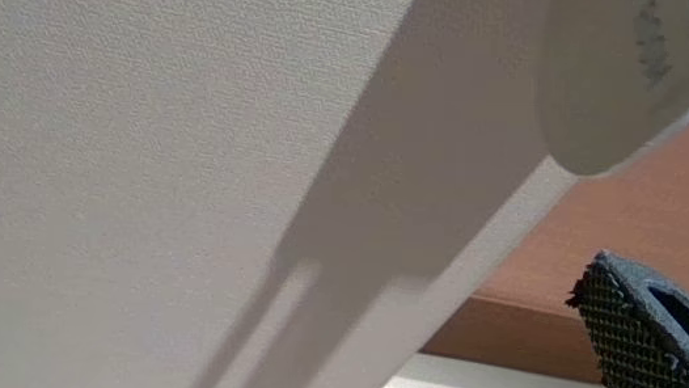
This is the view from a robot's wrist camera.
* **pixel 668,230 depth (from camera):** 78.3 cm
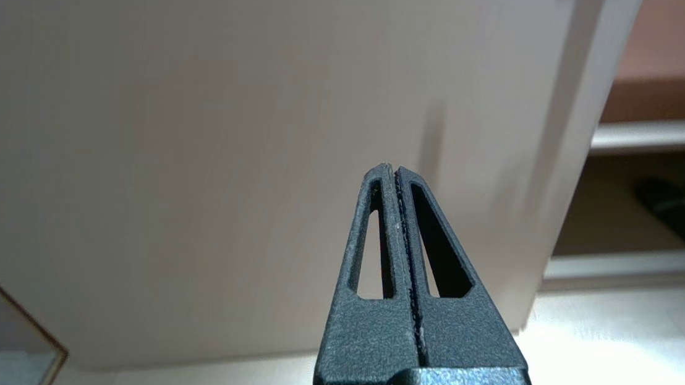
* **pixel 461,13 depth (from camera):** 42.8 cm
